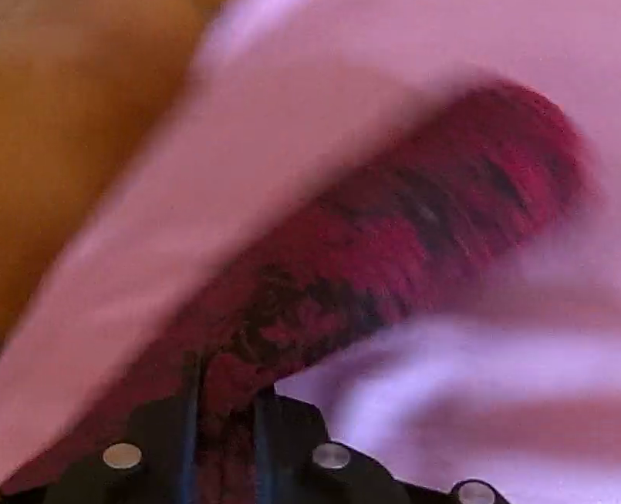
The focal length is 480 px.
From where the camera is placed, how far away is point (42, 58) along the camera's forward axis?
29.8 cm

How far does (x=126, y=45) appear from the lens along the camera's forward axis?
0.346 metres

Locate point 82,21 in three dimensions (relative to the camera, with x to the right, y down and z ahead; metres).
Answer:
(-0.171, -0.184, 0.311)

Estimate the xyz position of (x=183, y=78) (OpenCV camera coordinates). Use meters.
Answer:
(-0.110, -0.158, 0.399)

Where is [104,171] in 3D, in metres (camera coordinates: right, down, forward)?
(-0.173, -0.070, 0.374)

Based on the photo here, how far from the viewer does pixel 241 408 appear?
0.109 metres

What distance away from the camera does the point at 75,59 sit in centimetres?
31.9

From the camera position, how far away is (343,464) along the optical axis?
0.082 metres

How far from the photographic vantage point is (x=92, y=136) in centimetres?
35.3

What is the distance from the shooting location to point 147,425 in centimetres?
8.8

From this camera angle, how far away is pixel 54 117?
32.2 cm

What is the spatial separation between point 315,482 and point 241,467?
34 mm

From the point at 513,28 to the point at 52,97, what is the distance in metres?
0.320

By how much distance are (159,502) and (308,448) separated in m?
0.031

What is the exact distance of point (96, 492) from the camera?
0.217 feet
